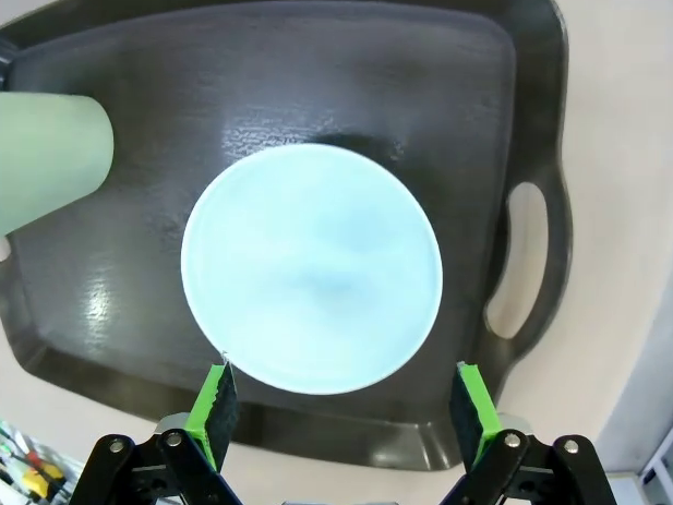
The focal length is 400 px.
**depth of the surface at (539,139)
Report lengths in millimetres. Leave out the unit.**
166

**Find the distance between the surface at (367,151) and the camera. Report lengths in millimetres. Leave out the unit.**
194

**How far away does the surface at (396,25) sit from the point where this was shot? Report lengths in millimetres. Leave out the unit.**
171

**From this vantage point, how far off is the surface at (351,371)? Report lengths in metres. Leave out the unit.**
0.174

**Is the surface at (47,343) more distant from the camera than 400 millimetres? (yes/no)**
no

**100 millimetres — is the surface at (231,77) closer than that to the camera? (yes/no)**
no

